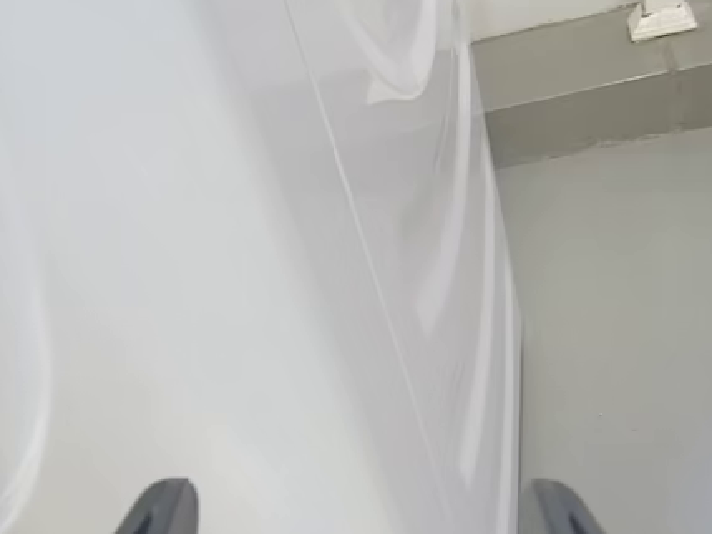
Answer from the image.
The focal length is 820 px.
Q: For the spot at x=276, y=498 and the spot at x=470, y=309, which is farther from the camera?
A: spot at x=470, y=309
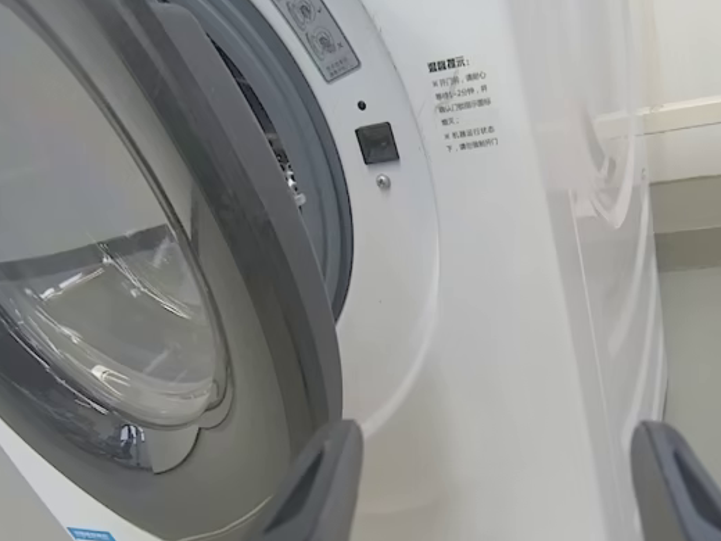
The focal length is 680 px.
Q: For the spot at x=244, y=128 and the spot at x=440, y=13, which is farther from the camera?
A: spot at x=440, y=13
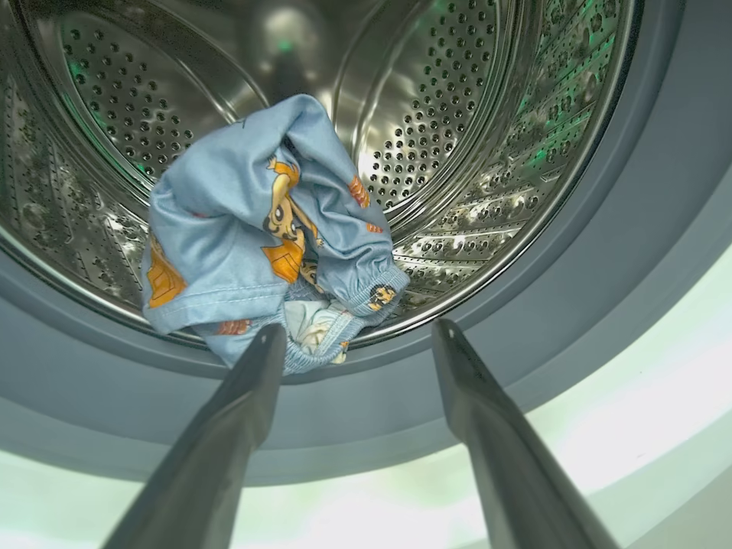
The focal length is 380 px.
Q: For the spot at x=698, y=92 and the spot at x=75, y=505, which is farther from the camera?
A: spot at x=75, y=505
